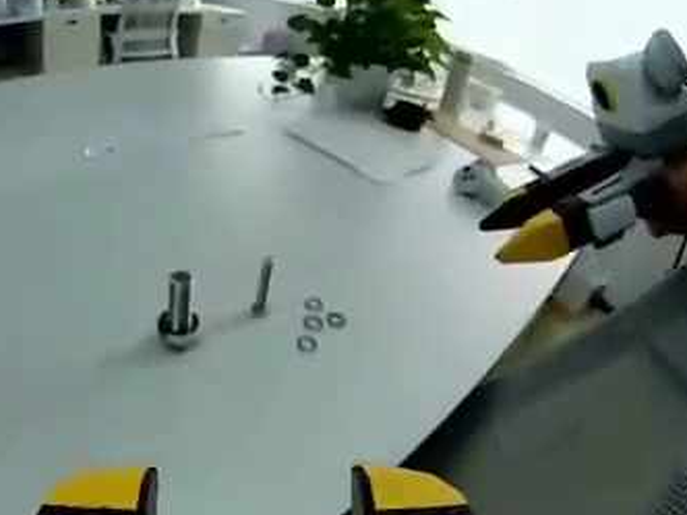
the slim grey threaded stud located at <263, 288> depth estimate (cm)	39.6
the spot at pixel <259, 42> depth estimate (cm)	390.0
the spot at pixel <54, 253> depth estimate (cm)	39.0
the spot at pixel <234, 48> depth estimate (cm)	351.0
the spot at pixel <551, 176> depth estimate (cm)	31.2
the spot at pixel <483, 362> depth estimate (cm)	44.1
